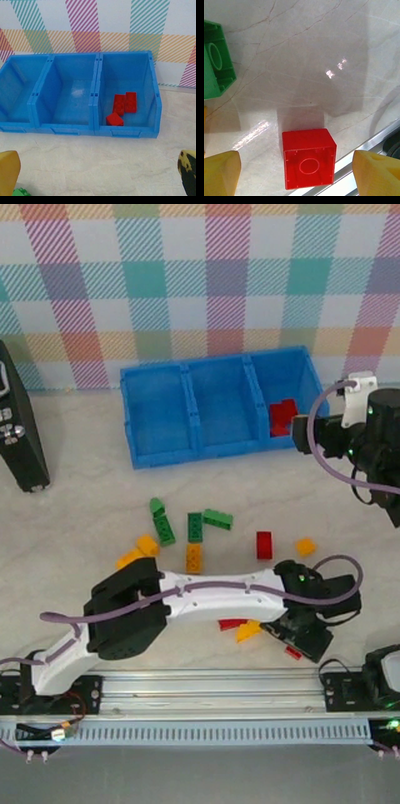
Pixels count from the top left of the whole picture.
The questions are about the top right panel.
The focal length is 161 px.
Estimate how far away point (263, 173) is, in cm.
12.5
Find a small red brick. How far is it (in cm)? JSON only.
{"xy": [308, 157], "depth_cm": 10.5}
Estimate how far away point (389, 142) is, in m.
0.125
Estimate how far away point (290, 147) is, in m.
0.096
